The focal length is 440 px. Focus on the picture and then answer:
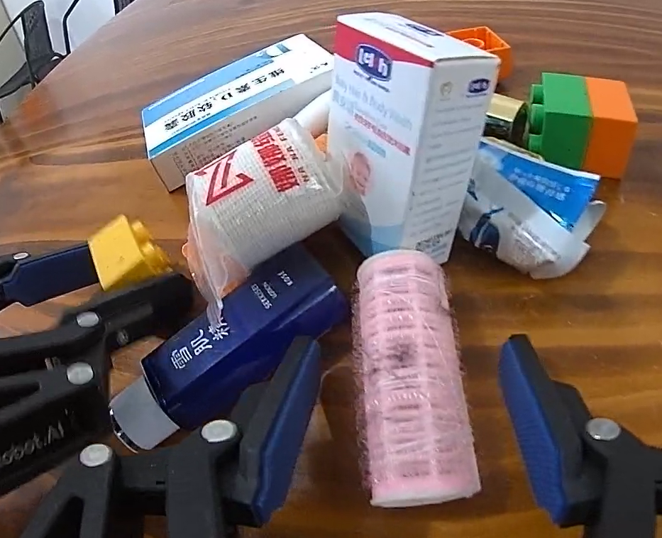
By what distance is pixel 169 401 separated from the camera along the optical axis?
11.5cm

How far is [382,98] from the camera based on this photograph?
0.366 feet

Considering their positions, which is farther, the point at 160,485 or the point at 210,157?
the point at 210,157

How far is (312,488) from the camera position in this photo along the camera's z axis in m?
0.113

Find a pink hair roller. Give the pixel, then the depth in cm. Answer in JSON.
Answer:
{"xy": [414, 382], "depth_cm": 9.7}

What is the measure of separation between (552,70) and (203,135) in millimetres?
189

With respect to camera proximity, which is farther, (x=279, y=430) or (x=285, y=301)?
(x=285, y=301)

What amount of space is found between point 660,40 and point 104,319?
350 millimetres

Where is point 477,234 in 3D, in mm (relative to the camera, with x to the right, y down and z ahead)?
(48, -11, 136)

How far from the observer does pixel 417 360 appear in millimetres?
100

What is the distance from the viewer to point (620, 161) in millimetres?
141

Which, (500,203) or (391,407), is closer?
(391,407)

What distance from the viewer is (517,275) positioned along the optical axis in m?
0.137

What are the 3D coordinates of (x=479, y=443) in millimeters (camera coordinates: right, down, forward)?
(39, 49, 109)

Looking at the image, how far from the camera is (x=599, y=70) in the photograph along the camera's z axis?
19.6 cm

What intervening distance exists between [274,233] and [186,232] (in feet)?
0.244

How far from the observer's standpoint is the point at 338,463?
11.6 centimetres

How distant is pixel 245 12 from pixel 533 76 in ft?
0.952
